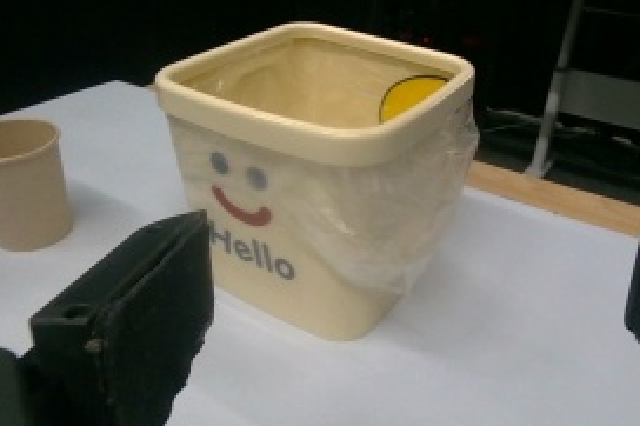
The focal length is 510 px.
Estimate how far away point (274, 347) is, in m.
0.321
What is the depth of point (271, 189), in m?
0.279
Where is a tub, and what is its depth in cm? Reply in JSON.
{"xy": [311, 175], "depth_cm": 25.9}
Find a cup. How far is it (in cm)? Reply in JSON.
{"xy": [10, 182], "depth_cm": 34.8}
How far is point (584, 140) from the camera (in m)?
2.146
